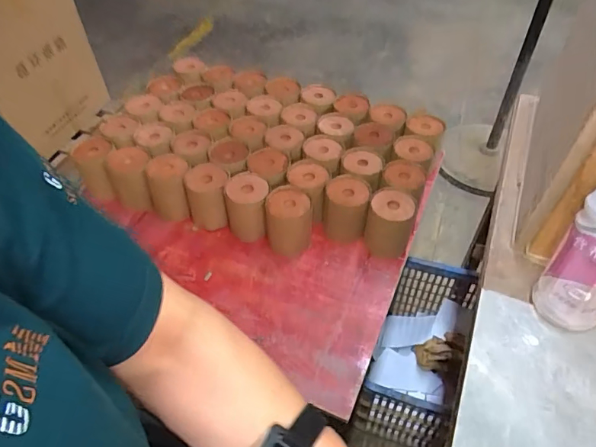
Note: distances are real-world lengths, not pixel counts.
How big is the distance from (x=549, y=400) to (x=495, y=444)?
71 millimetres

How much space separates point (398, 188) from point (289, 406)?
0.583m

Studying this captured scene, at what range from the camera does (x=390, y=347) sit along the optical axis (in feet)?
3.774

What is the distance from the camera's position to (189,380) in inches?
11.85

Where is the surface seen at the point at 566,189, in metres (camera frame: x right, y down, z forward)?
(0.281, -0.036, 0.463)

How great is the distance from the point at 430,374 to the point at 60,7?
153.5 cm

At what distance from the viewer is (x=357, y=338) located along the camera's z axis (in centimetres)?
74.0

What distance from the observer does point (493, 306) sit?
484 millimetres

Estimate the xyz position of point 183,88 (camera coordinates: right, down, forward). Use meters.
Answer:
(-0.273, -0.320, 1.052)

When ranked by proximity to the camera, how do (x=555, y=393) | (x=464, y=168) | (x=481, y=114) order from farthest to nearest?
(x=481, y=114), (x=464, y=168), (x=555, y=393)

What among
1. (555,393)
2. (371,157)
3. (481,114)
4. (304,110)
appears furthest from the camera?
(481,114)

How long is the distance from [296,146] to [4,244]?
0.751m

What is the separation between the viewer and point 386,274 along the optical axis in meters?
0.825

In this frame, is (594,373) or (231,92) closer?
(594,373)

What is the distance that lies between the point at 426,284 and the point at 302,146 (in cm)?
48.4

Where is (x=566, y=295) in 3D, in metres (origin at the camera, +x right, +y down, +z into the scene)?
(0.270, 0.072, 0.446)

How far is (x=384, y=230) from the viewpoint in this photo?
2.619ft

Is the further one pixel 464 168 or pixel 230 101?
pixel 464 168

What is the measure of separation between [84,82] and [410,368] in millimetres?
1448

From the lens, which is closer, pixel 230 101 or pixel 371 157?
pixel 371 157

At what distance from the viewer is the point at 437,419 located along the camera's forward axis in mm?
888

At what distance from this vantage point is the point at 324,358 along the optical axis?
2.452 feet

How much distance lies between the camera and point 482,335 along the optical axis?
46.0 cm
